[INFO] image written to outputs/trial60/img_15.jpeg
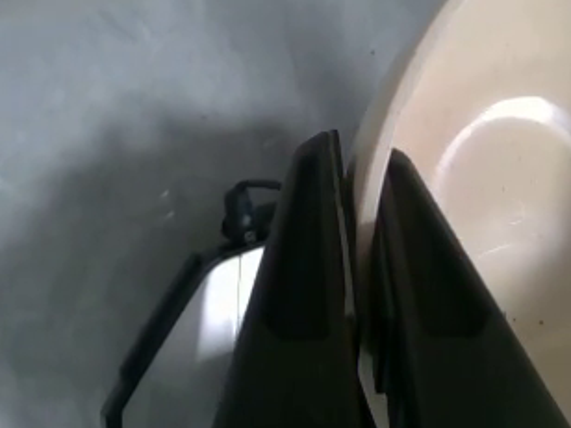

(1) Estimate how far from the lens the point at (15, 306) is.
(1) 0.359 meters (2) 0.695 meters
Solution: (2) 0.695 meters
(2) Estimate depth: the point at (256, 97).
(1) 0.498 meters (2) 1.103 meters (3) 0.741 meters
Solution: (3) 0.741 meters
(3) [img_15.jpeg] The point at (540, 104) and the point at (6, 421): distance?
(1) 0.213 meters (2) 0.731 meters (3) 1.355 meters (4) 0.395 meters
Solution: (2) 0.731 meters
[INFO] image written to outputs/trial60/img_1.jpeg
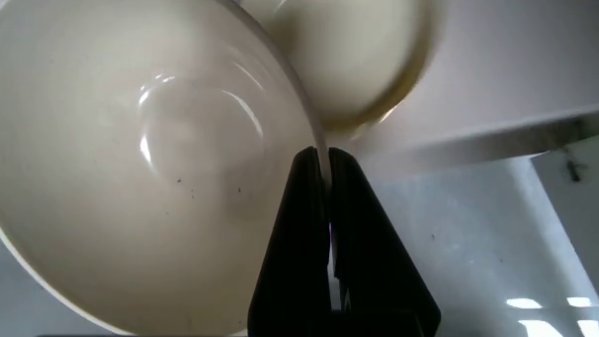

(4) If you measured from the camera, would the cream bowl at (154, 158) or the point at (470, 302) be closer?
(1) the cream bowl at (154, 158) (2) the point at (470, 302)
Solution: (1) the cream bowl at (154, 158)
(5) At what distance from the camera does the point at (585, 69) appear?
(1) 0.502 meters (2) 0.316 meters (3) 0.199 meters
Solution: (3) 0.199 meters
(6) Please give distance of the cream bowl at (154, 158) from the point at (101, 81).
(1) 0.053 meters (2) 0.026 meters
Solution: (1) 0.053 meters
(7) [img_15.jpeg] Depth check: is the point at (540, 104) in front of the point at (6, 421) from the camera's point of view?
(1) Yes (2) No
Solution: (1) Yes
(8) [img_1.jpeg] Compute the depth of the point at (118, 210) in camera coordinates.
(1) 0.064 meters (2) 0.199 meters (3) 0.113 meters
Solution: (2) 0.199 meters
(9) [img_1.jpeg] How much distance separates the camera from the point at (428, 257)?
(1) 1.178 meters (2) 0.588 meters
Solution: (2) 0.588 meters
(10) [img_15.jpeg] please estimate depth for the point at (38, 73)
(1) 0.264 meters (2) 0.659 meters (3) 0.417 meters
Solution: (2) 0.659 meters
